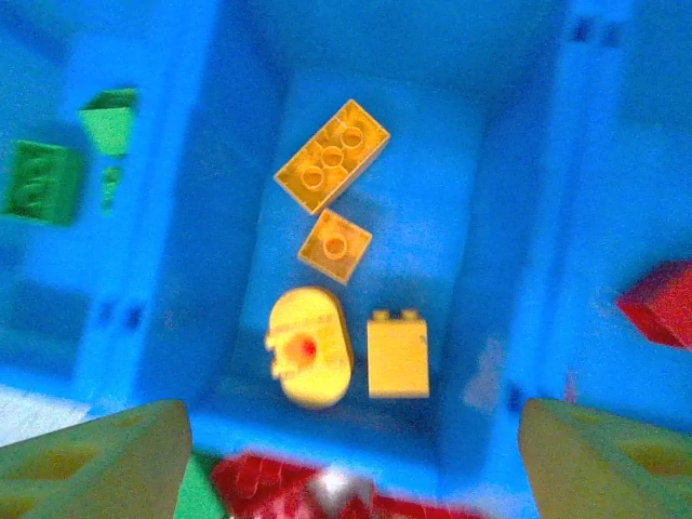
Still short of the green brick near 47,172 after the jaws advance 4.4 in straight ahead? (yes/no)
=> Yes.
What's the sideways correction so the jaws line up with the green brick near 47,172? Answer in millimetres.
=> left by 184
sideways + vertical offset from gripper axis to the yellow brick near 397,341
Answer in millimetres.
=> right by 24, down by 63
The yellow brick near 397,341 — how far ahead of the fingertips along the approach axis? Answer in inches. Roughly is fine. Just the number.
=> 5
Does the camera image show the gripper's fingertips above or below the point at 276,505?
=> Above.
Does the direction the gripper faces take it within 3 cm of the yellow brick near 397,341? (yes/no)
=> No.
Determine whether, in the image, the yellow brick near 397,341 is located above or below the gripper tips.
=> Above.
